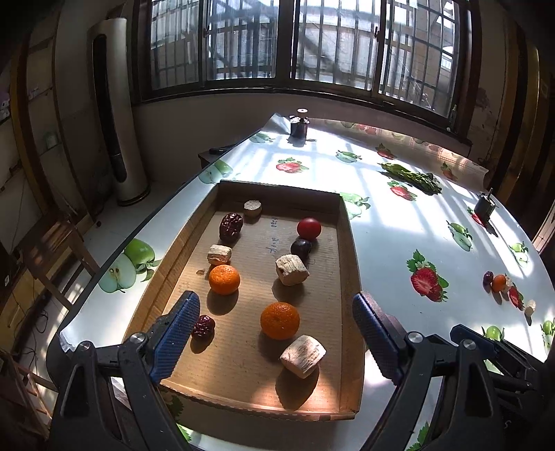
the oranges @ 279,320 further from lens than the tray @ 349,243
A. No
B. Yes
A

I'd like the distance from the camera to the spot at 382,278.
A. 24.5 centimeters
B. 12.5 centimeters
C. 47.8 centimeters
A

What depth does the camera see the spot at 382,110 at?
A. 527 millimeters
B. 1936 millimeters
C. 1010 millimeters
C

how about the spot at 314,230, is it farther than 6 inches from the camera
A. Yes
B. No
A

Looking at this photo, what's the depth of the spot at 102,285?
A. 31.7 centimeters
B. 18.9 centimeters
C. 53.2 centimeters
B

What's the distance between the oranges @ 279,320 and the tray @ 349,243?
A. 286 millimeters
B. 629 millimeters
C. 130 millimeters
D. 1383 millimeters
C

